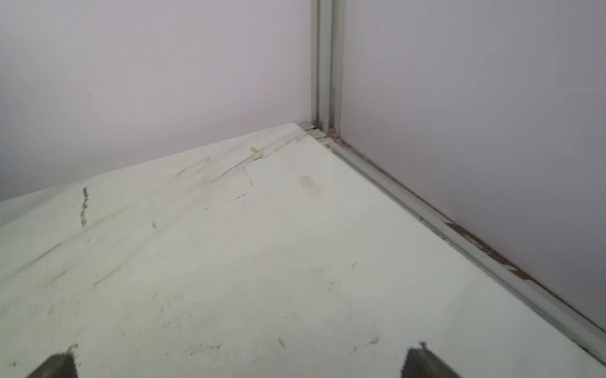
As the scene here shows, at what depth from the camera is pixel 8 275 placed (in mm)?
251

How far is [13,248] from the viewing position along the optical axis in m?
0.275

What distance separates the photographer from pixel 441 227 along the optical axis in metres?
0.342

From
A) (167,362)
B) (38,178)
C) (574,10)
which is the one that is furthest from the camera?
(38,178)

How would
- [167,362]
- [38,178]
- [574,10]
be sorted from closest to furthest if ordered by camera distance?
[167,362] < [574,10] < [38,178]

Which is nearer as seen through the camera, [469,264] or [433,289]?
[433,289]

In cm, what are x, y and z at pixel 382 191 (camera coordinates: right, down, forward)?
(7.2, 0.1, 36.2)

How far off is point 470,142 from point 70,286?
1.190 feet

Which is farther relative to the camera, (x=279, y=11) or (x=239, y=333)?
(x=279, y=11)

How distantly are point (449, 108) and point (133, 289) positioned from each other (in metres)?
0.318

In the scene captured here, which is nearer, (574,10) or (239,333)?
(239,333)

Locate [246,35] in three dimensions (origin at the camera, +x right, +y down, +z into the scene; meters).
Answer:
(-0.073, -0.182, 0.424)

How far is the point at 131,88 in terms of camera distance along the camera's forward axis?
0.379 m

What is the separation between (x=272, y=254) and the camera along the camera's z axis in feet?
0.935

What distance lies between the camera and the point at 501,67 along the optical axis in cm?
30.6

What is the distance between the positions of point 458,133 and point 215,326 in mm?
273

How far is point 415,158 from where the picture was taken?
0.414 meters

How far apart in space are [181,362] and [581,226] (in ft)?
0.956

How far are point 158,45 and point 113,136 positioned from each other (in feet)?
0.391

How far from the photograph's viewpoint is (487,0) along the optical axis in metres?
0.301

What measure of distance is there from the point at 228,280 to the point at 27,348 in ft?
0.464

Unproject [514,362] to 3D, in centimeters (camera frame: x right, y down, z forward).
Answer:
(11.4, 9.0, 22.7)

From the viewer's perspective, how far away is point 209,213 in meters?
0.324
